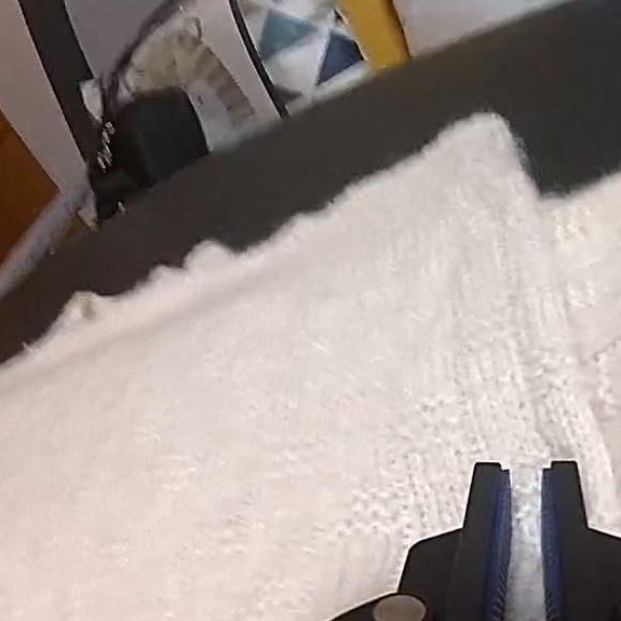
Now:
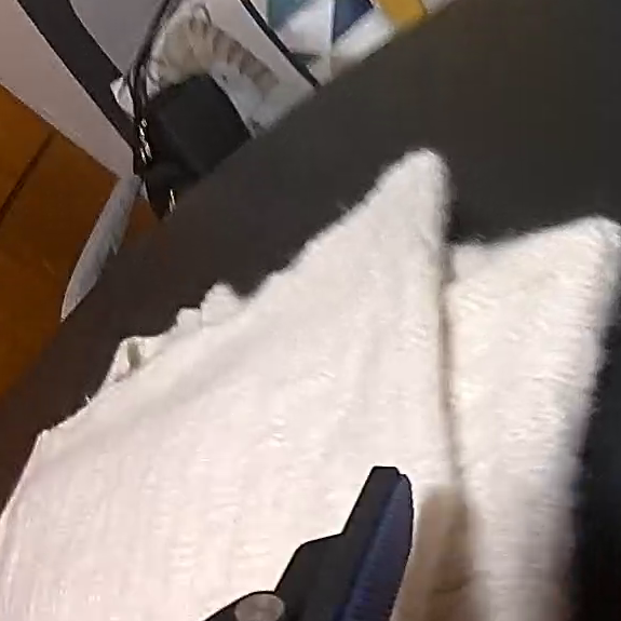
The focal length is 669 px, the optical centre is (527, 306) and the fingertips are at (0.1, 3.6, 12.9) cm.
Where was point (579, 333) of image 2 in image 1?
out of view
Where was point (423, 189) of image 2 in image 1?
[495, 139]
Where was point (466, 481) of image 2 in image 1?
[589, 373]
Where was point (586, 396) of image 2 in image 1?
out of view
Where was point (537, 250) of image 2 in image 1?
out of view
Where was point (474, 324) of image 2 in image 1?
[578, 242]
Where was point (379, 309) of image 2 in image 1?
[468, 223]
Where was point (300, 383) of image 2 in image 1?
[355, 295]
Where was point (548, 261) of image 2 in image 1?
out of view
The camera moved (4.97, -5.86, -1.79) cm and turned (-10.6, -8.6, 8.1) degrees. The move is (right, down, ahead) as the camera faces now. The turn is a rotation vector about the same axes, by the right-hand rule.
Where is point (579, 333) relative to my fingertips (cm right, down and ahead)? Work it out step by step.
Match in image 1: out of view, so can't triangulate
Estimated depth ≈ 16.9 cm
Right of the camera = (x − centre x) × depth ÷ focal length = (579 − 527) × 16.9 ÷ 669 = 1.3 cm
Down from the camera = (y − centre y) × depth ÷ focal length = (333 − 306) × 16.9 ÷ 669 = 0.7 cm
Offset = (right, down, depth) − fingertips = (1.3, 0.7, 16.9) − (0.1, 3.6, 12.9) = (1.2, -2.9, 4.0) cm
Between the fingers? no
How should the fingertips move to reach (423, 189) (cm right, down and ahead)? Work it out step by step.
Match in image 1: (495, 139)
Lens distortion: small
With the camera's turn undone = (495, 139) rotated by (10.6, 8.6, -8.1) degrees = (563, -1)
Shift in y = -1 − 189 = -190 px
Pixels from centre = -1 − 306 = -307 px
Depth = (focal length × move down − pixels from centre × move ahead) ÷ shift = (669 × (-5.86) − (-307) × (-1.79)) ÷ (-190) = (-3920.34 − 549.53) ÷ (-190) = -4469.87 ÷ (-190) = 23.5 cm
Right of the camera = (x − centre x) × depth ÷ focal length = (423 − 527) × 23.5 ÷ 669 = -3.7 cm
Down from the camera = (y − centre y) × depth ÷ focal length = (189 − 306) × 23.5 ÷ 669 = -4.1 cm
Offset = (right, down, depth) − fingertips = (-3.7, -4.1, 23.5) − (0.1, 3.6, 12.9) = (-3.8, -7.7, 10.6) cm
Between the fingers? no
